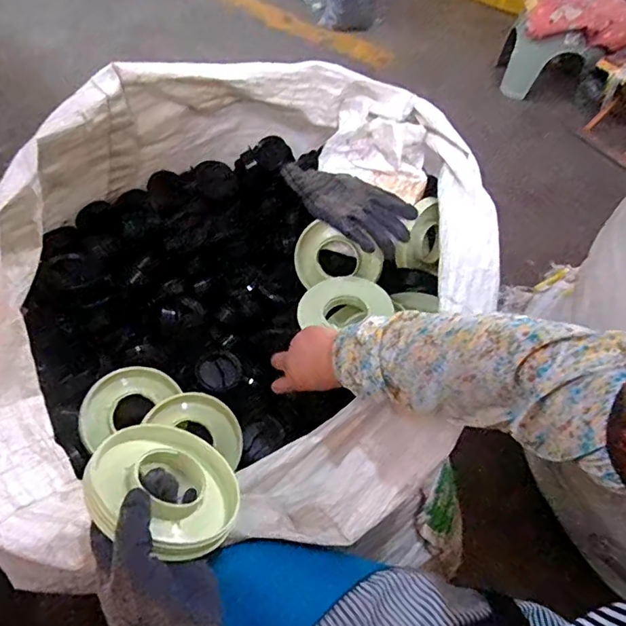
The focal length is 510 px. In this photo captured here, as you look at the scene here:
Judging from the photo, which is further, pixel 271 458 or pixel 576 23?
pixel 576 23

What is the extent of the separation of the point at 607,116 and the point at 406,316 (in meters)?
2.076

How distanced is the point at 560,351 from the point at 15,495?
52.1 centimetres

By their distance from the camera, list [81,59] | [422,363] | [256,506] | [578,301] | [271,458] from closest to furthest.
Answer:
[422,363] → [256,506] → [271,458] → [578,301] → [81,59]

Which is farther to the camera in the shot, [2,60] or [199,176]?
[2,60]

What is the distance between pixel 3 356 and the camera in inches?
21.50

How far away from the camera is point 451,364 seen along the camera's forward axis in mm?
425

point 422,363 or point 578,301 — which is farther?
point 578,301

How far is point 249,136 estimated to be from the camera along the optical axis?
87.7 centimetres

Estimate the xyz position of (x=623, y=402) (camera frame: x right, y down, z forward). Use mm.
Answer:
(183, 53, 300)

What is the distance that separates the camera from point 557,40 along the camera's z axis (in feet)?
6.539

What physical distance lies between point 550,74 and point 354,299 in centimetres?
200.0

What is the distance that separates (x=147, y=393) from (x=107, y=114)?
360 millimetres

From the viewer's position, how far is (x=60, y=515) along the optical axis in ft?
1.665

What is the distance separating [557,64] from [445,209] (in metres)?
1.839

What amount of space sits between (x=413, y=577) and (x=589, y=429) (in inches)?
9.71

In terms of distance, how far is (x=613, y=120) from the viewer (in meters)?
2.048

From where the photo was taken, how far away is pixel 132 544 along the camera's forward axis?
0.355 meters

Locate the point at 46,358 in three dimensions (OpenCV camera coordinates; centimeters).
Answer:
(-35.5, 6.0, 67.7)

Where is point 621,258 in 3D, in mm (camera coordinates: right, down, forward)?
(365, -65, 601)

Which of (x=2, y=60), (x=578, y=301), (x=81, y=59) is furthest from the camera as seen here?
(x=81, y=59)

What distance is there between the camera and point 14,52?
183.2cm

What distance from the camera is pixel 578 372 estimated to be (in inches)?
13.17
